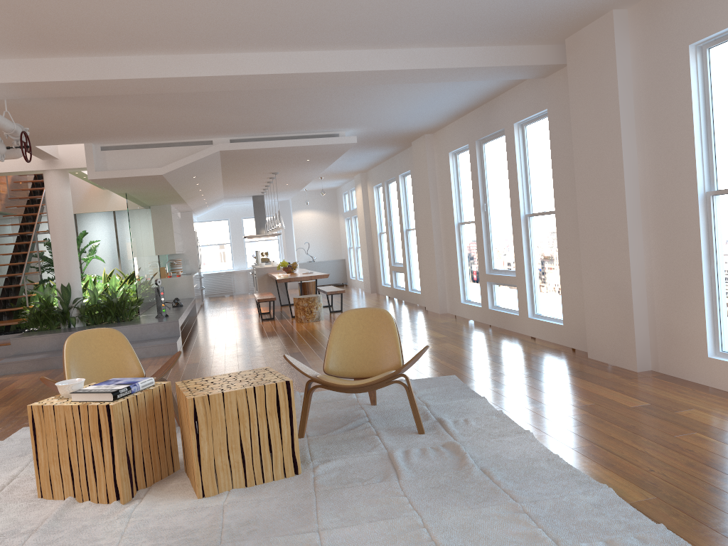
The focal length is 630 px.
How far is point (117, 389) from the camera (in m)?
3.40
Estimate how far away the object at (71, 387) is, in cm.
345.7
